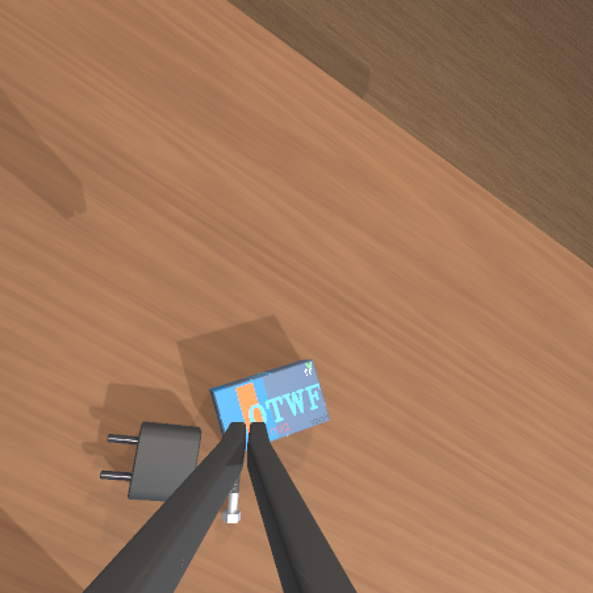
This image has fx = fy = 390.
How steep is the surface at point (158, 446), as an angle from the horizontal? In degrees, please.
0

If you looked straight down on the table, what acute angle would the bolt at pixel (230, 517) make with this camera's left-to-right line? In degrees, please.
85

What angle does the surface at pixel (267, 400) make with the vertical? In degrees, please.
90

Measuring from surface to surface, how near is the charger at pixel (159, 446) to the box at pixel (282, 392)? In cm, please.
1

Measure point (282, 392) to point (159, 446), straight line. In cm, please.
7

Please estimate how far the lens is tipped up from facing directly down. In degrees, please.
20

